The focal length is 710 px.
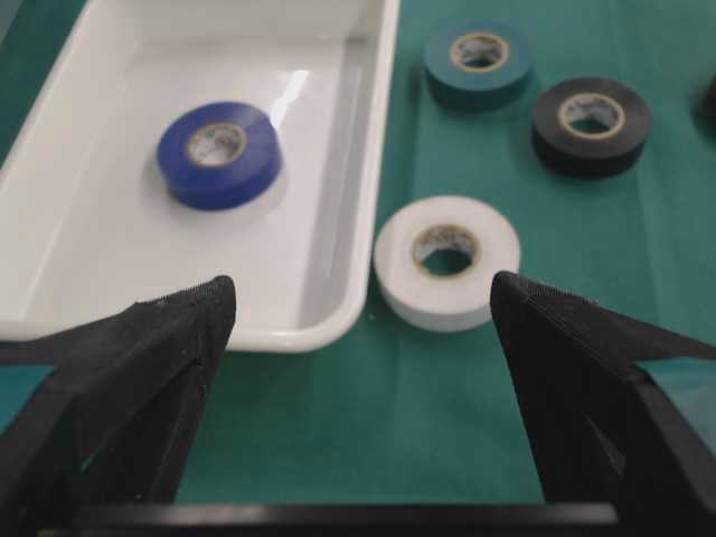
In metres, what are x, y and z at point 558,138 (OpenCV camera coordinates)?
(0.121, -0.072, 0.410)

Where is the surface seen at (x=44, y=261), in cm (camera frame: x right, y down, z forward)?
(-18.2, -0.1, 42.4)

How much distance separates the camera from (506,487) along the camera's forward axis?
0.320 metres

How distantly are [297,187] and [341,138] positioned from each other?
0.048 m

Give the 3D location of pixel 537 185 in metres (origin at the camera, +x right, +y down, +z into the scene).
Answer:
(0.110, -0.046, 0.415)

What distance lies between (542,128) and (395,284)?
0.447ft

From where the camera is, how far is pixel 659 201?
15.69 inches

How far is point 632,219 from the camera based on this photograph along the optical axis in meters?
0.394

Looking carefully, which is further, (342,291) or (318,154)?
(318,154)

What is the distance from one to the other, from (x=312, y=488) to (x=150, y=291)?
14.9 cm

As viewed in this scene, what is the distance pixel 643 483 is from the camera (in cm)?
9.5

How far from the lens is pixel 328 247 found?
0.407 m

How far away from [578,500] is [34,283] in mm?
369

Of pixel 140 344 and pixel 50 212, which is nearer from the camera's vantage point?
pixel 140 344

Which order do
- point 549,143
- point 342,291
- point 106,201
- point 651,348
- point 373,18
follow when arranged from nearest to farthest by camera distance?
point 651,348, point 342,291, point 549,143, point 106,201, point 373,18

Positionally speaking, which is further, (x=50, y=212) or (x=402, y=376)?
(x=50, y=212)

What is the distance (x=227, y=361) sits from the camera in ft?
1.226

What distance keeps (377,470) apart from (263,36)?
1.082 feet

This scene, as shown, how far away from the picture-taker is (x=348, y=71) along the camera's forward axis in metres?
0.491

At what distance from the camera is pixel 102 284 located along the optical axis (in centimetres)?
41.0

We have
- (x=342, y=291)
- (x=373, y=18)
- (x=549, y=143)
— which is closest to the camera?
(x=342, y=291)

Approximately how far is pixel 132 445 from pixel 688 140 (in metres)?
0.392

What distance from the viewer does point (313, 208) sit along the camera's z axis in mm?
425
